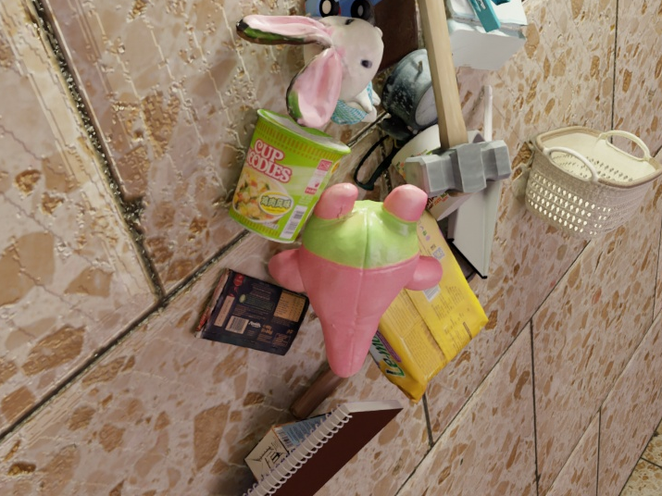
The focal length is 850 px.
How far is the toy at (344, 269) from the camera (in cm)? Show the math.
Edges: (410, 185), (339, 377)
True size ≈ 22.3 cm
Apparent size = √((410 − 339)² + (377 − 185)²) = 205 px
Distance from the camera = focal length × true size / apparent size = 850 × 22.3 / 205 = 92.5 cm
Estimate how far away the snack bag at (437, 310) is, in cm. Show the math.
Edges: (438, 224), (382, 373)
True size ≈ 19.7 cm
Apparent size = √((438 − 382)² + (373 − 224)²) = 159 px
Distance from the camera = focal length × true size / apparent size = 850 × 19.7 / 159 = 105.3 cm
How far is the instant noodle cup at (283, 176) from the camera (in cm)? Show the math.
Edges: (308, 127), (260, 235)
True size ≈ 11.6 cm
Apparent size = √((308 − 260)² + (235 − 127)²) = 118 px
Distance from the camera = focal length × true size / apparent size = 850 × 11.6 / 118 = 83.6 cm
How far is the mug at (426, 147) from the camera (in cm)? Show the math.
Edges: (477, 130), (438, 220)
True size ≈ 11.9 cm
Apparent size = √((477 − 438)² + (220 − 130)²) = 98 px
Distance from the camera = focal length × true size / apparent size = 850 × 11.9 / 98 = 103.2 cm
